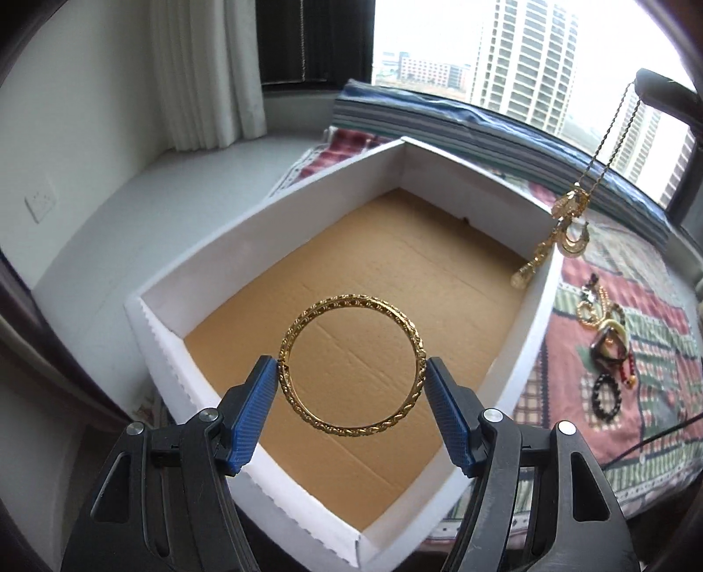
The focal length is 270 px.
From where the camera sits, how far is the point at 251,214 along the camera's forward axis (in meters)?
0.278

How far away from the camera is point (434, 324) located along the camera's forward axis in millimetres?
310

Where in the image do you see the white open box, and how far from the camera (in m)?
[246, 229], 0.283 m

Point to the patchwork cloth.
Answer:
(650, 299)

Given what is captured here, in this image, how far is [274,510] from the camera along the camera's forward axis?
115 millimetres

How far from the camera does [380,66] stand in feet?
1.990

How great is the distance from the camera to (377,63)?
60.0cm

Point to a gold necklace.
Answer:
[567,220]

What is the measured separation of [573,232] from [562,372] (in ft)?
1.277

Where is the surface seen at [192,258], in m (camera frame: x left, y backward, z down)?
(0.161, -0.244, -0.034)

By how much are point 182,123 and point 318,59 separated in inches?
18.24

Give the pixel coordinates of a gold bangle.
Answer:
(354, 304)

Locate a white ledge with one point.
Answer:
(132,211)

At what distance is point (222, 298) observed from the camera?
31.5cm

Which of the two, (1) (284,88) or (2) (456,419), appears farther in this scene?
(1) (284,88)

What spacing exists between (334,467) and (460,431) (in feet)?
0.631

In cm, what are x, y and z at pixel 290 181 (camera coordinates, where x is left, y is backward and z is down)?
(11.8, -50.2, -22.0)

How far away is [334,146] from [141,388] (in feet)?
2.080

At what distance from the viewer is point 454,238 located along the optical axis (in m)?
0.406

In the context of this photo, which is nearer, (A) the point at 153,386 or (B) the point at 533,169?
(A) the point at 153,386

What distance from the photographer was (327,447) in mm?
226

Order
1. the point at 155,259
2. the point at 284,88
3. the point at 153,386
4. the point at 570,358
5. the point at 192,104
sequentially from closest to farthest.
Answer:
1. the point at 153,386
2. the point at 570,358
3. the point at 155,259
4. the point at 192,104
5. the point at 284,88
